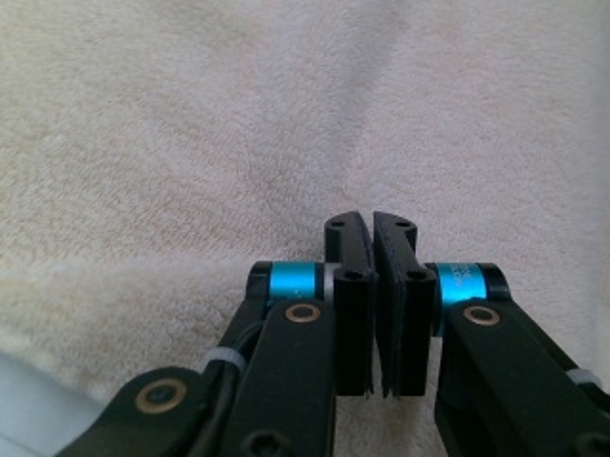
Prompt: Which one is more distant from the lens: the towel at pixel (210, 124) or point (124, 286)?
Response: The towel at pixel (210, 124)

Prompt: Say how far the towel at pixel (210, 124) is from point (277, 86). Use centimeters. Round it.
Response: 3 centimeters

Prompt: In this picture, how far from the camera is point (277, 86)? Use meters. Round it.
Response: 0.16 meters

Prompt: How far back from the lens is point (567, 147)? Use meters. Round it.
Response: 0.17 meters

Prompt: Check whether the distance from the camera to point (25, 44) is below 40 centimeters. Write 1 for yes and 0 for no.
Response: 1

